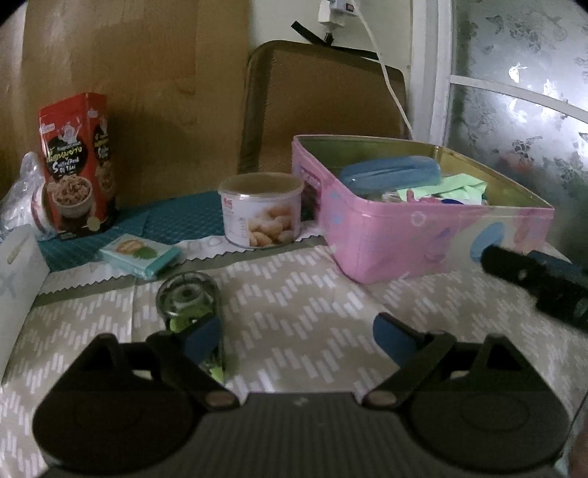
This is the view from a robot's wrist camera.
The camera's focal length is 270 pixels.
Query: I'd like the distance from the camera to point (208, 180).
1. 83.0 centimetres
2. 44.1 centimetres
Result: 2. 44.1 centimetres
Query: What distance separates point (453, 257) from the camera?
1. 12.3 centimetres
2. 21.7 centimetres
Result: 2. 21.7 centimetres
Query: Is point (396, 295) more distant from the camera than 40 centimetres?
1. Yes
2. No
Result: 2. No
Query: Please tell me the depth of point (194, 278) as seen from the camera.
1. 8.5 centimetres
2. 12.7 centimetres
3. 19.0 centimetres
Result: 3. 19.0 centimetres
